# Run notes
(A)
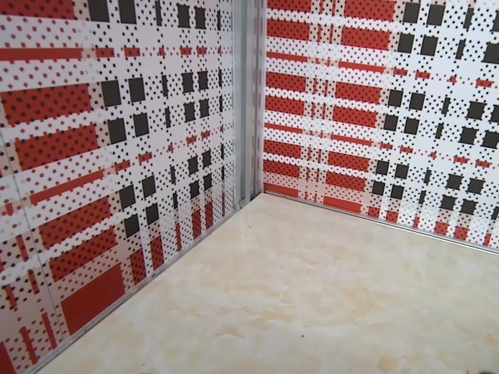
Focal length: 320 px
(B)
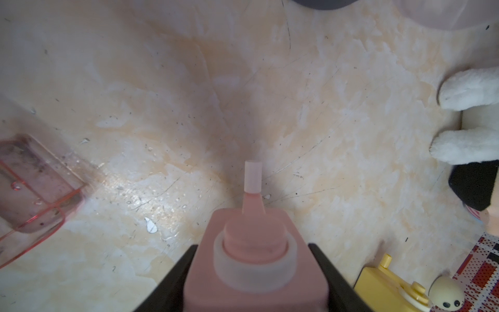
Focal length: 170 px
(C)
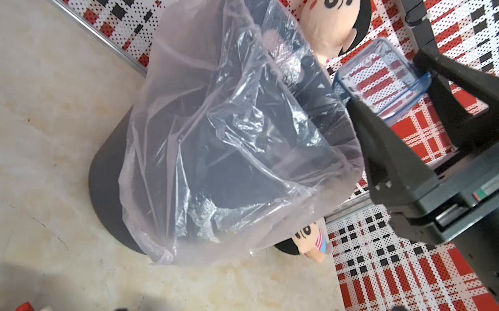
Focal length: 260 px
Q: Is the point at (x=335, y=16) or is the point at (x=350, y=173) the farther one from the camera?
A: the point at (x=335, y=16)
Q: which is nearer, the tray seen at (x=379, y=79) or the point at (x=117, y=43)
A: the tray seen at (x=379, y=79)
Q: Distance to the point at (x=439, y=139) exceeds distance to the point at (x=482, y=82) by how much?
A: 575 mm
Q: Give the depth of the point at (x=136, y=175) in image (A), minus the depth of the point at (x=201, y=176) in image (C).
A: 204 mm
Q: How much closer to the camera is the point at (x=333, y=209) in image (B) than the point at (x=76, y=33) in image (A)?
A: 63 mm
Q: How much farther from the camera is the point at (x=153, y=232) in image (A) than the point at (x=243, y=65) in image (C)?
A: 258 mm
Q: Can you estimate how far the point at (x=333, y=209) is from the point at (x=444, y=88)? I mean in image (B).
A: 240 mm
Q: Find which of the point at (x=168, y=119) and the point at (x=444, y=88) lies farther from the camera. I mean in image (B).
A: the point at (x=444, y=88)
